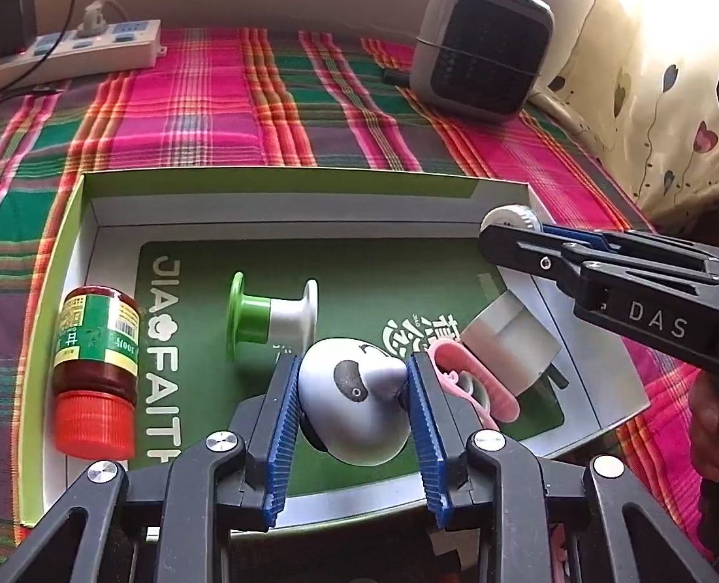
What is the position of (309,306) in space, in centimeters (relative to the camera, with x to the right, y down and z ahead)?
(-1.8, 0.6, 14.3)

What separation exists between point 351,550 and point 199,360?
0.09m

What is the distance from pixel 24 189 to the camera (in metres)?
0.17

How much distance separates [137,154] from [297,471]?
19.6 centimetres

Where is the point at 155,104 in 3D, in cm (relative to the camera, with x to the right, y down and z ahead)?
(-14.9, -13.5, 24.4)

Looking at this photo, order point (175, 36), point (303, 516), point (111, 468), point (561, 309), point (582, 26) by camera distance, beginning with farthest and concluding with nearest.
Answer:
point (582, 26) > point (175, 36) > point (561, 309) > point (303, 516) > point (111, 468)

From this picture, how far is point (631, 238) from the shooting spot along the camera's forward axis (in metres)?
0.16

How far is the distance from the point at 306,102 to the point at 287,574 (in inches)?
11.72

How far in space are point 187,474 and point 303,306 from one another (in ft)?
0.28

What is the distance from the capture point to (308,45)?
1.223ft

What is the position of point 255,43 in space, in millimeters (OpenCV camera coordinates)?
(-107, -255, 349)

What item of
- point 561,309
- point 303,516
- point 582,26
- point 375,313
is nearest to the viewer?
point 303,516

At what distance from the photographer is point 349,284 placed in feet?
0.62

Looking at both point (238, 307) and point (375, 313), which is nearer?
point (238, 307)

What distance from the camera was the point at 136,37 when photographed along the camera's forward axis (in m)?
0.26

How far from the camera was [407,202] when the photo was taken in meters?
0.21

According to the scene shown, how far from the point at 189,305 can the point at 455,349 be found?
0.370 feet

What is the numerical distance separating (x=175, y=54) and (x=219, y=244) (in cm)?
25.5

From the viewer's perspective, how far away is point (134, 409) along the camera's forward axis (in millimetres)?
127

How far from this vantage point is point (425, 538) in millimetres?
118

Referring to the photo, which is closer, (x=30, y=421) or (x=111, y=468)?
(x=111, y=468)

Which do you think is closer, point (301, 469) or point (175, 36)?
point (301, 469)

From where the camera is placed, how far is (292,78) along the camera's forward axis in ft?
1.02
